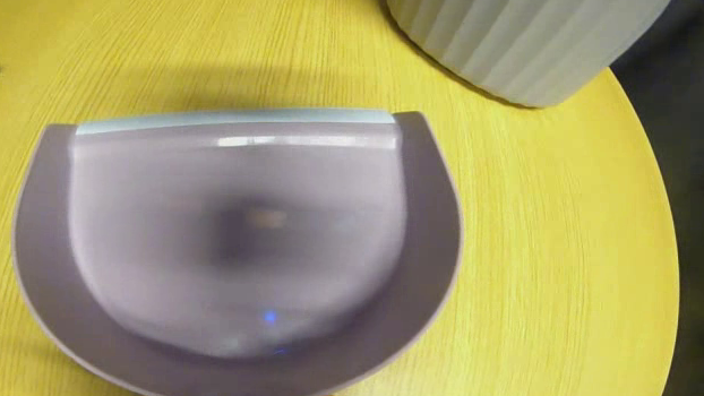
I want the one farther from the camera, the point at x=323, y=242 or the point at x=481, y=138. point at x=481, y=138
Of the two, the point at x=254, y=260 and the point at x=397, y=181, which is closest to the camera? point at x=254, y=260
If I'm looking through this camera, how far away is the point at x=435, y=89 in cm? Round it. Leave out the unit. 23
